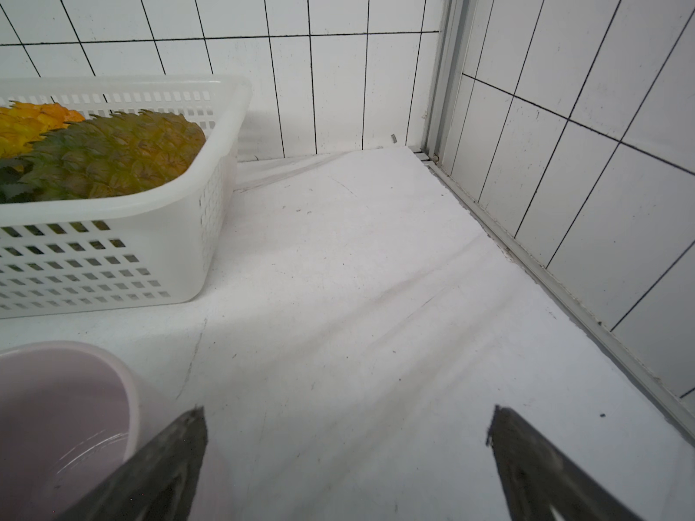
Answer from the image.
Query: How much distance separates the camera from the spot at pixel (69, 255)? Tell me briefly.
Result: The distance from the camera to the spot at pixel (69, 255) is 18.5 centimeters.
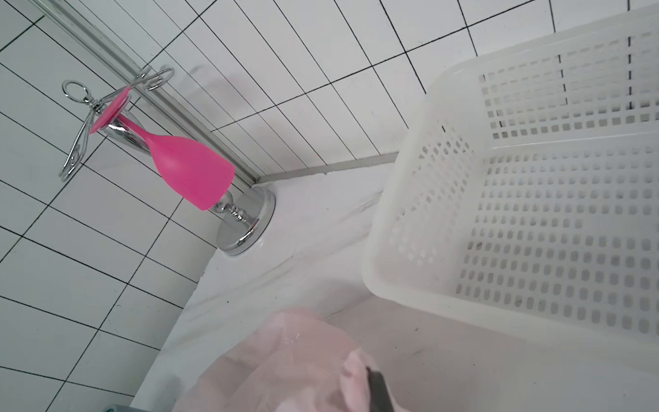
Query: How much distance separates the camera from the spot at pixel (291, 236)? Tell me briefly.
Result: The distance from the camera to the spot at pixel (291, 236) is 59.0 centimeters.
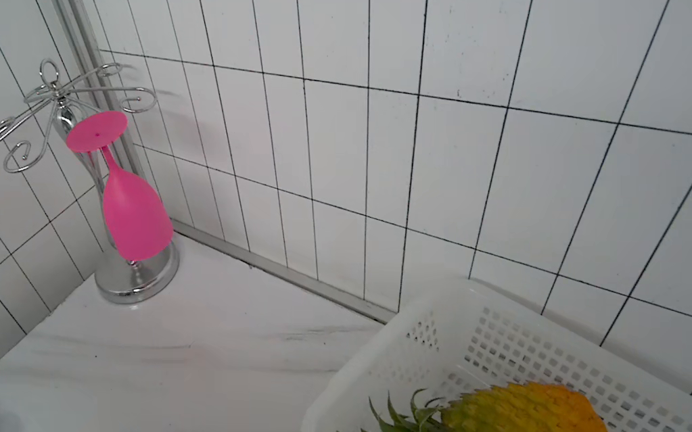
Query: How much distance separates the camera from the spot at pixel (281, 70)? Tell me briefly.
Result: The distance from the camera to the spot at pixel (281, 70) is 53.9 centimeters.
